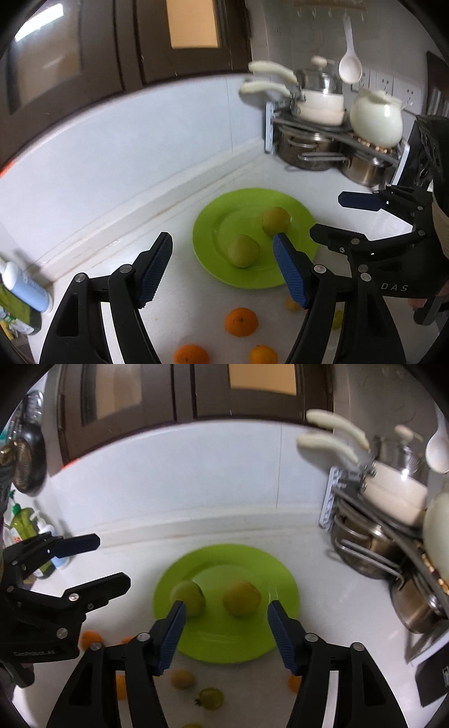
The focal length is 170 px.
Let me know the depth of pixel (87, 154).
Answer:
218mm.
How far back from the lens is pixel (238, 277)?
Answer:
221mm.
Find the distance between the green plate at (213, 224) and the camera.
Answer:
311mm.
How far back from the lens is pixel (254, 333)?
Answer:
163mm.
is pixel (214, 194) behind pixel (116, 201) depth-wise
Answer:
Yep.
